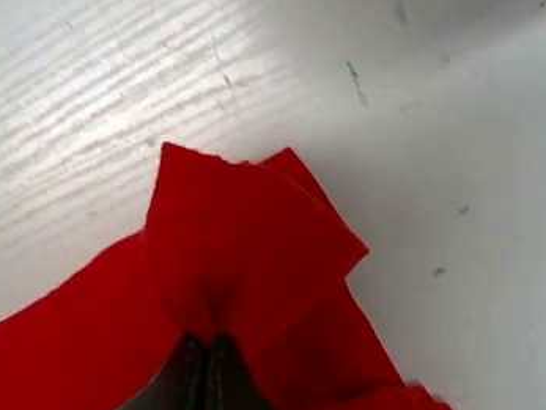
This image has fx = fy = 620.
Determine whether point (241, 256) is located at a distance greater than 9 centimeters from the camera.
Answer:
yep
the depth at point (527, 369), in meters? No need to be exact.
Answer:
0.22 meters
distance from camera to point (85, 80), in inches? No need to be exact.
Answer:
8 inches
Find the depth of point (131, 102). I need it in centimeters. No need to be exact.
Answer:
20 centimeters
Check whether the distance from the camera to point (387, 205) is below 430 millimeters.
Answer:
yep
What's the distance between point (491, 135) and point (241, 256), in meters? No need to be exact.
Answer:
0.11 meters
